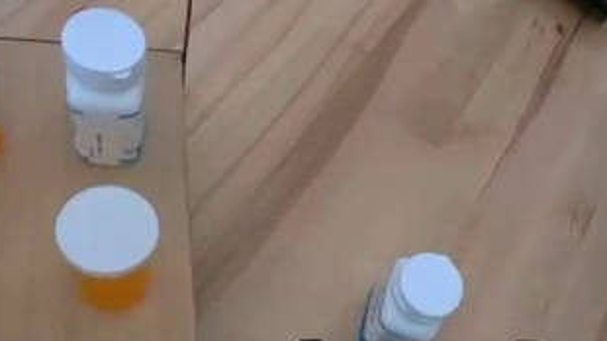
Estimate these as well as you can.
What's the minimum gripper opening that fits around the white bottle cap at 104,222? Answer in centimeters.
4.4 centimeters
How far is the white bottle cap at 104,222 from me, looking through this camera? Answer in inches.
11.5 inches
